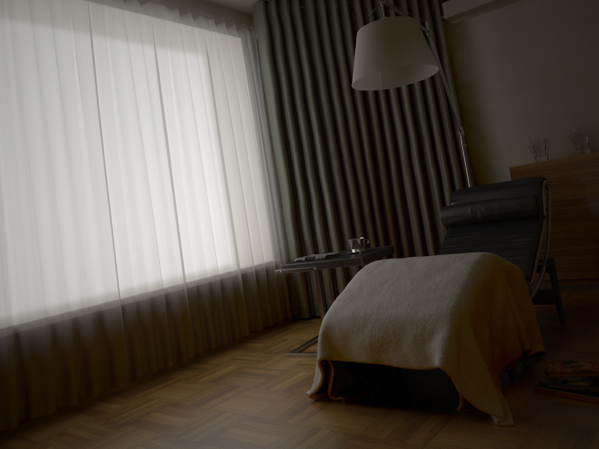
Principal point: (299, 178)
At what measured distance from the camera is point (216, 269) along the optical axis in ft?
11.0

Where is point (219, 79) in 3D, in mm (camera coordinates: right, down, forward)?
(-575, -712, 3723)

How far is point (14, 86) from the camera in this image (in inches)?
102

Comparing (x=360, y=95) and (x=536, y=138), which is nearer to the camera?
(x=536, y=138)

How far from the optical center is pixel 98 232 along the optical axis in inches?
110

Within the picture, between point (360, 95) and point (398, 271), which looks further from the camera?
point (360, 95)

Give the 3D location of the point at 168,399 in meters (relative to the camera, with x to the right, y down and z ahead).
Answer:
(-0.64, 1.08, 2.51)

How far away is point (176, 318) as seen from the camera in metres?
3.08

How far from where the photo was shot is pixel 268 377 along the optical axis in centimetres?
261

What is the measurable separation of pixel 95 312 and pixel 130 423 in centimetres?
68

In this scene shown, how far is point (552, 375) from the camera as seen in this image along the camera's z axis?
1.90 meters

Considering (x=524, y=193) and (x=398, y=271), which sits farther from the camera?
(x=524, y=193)

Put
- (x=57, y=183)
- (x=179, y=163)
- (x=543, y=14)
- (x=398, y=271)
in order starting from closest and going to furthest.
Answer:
(x=398, y=271), (x=57, y=183), (x=179, y=163), (x=543, y=14)

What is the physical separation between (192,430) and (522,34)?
360 cm

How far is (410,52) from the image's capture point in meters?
2.48

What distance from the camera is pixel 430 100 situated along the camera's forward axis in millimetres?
4123

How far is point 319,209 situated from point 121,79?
66.3 inches

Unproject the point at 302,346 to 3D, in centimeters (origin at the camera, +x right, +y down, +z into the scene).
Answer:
(2, 100, 305)

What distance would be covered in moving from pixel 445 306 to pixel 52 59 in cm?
234

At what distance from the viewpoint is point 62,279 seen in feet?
8.47

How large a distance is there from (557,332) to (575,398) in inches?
34.7

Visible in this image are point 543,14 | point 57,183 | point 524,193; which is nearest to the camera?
point 57,183

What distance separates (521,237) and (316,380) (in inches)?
56.9
